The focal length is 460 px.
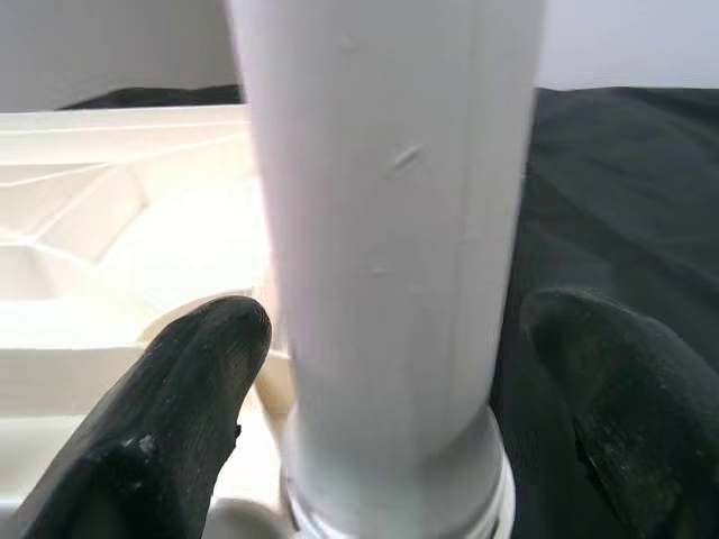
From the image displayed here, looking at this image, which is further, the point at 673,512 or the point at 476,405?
the point at 476,405

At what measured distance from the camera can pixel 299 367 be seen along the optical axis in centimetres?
8.6

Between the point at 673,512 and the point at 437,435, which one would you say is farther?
the point at 437,435

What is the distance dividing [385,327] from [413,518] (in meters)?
0.05

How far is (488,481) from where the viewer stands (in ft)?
0.34

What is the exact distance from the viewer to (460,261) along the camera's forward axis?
0.07 metres

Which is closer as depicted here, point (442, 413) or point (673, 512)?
point (673, 512)

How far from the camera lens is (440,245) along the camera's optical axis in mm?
65

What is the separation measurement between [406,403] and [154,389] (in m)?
0.04

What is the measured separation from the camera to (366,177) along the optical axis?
0.06 metres

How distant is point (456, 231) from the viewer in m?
0.06

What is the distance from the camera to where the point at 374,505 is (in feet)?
0.31

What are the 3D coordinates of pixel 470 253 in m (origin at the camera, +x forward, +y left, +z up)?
(0.067, -0.016, 0.002)

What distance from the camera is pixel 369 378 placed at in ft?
0.26

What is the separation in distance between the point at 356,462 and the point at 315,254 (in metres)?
0.05

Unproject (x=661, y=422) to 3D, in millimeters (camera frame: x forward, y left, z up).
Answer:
(62, -41, -21)

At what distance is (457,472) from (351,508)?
2.4cm

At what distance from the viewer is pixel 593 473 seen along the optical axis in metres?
0.10

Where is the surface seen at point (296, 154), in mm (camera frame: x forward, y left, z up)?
(64, 9, 16)

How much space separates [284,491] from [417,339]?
0.07 metres
